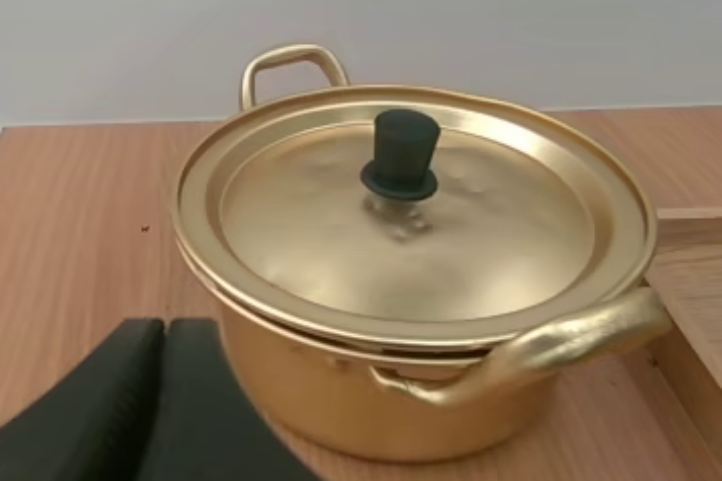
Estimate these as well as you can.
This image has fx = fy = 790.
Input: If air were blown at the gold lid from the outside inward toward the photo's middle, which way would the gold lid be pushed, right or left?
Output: Left
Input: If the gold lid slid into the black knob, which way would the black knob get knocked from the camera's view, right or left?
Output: Left
